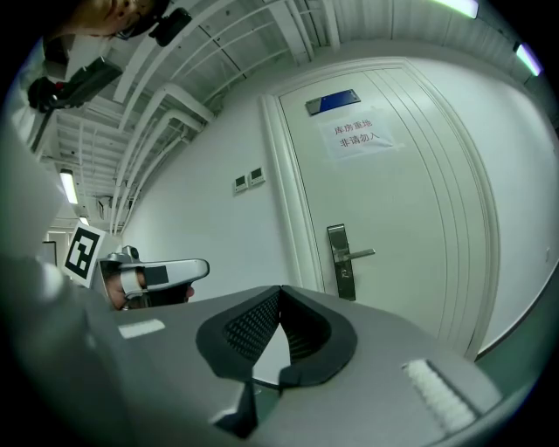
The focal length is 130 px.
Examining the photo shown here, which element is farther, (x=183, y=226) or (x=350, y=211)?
(x=183, y=226)

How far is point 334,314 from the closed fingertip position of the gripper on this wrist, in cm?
5.9

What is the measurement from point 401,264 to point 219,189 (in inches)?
41.18

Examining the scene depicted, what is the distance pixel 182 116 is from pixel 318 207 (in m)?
1.323

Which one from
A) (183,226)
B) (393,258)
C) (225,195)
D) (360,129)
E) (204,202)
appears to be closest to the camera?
(393,258)

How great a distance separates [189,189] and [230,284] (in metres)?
0.847

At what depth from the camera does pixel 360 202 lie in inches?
19.03

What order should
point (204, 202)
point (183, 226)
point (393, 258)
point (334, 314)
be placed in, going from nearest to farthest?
point (334, 314), point (393, 258), point (204, 202), point (183, 226)

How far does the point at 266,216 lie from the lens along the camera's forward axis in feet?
2.146

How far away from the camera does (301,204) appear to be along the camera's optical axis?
0.581 m

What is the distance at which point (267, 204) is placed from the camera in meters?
0.653

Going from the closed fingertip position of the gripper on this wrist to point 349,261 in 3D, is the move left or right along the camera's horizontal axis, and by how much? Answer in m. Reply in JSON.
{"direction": "right", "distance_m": 0.283}

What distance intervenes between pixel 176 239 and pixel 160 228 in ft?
1.829

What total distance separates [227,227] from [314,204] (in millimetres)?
526

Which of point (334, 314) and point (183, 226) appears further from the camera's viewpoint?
point (183, 226)

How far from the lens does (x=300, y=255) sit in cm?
56.0

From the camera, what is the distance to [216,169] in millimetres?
835

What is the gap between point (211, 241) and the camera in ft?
2.717

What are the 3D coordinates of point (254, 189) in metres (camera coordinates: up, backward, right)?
(0.175, -0.690, -0.145)

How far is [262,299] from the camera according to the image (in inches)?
3.19

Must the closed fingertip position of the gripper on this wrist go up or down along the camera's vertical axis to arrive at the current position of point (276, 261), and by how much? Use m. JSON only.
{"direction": "down", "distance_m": 0.137}

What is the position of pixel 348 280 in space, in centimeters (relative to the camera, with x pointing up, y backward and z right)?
(-24.1, -48.7, 27.5)

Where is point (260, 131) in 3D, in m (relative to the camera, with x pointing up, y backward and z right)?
(0.542, -0.689, -0.123)

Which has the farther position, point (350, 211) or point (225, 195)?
point (225, 195)

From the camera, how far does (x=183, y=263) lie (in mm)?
127

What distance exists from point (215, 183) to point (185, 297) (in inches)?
33.31

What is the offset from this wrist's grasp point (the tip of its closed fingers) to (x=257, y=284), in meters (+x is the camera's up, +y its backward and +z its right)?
(-0.281, -0.562, -0.124)
